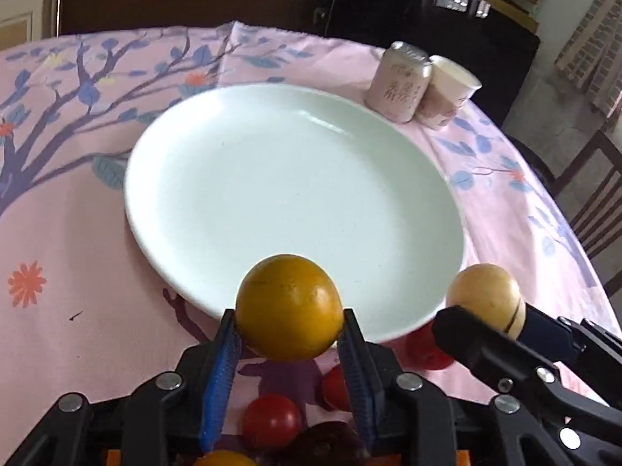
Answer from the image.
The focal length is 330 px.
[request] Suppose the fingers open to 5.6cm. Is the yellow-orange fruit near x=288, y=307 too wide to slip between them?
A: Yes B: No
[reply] B
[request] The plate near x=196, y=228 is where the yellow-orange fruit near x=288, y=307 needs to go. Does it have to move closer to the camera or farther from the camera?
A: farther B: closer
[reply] A
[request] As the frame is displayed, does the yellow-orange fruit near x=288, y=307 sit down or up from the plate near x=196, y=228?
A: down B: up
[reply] A
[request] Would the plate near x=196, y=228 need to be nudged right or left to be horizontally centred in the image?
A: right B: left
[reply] A
